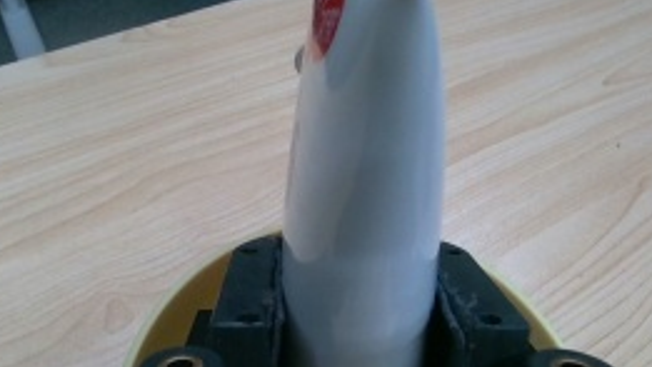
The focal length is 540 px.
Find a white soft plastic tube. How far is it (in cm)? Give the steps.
Location: (363, 198)
Edges: (287, 245), (436, 258)
Size in pixels = √((436 − 287)² + (258 − 245)²) = 150 px
Actual size ≈ 2.1 cm
Depth = focal length × actual size ÷ size in pixels = 540 × 2.1 ÷ 150 = 7.6 cm
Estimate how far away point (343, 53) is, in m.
0.06
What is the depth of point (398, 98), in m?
0.06
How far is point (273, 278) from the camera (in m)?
0.09
